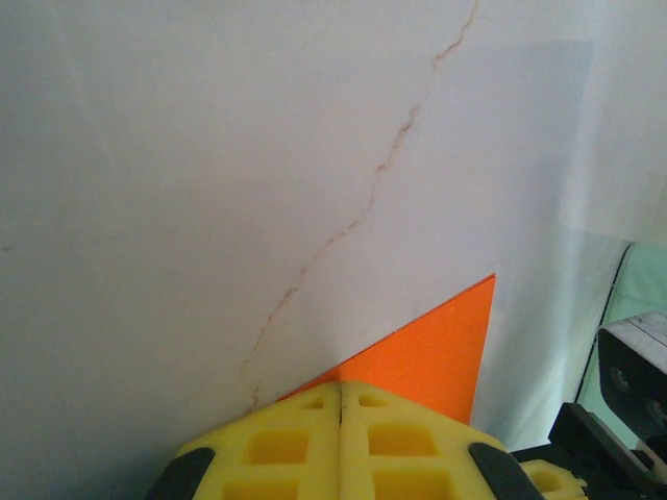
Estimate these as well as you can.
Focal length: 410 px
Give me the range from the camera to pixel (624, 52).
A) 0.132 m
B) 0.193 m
B
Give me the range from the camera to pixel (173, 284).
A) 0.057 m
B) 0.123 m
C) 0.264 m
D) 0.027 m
A
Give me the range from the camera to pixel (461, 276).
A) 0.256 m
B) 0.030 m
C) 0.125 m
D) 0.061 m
C
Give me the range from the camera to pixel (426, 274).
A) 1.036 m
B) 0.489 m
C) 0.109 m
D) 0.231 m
C
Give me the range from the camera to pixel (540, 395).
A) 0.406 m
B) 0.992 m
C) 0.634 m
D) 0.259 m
D
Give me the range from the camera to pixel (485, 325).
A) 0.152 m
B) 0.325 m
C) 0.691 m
A
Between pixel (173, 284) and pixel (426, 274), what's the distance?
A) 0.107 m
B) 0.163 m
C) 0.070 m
C
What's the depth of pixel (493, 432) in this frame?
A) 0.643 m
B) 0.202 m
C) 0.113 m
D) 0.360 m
B
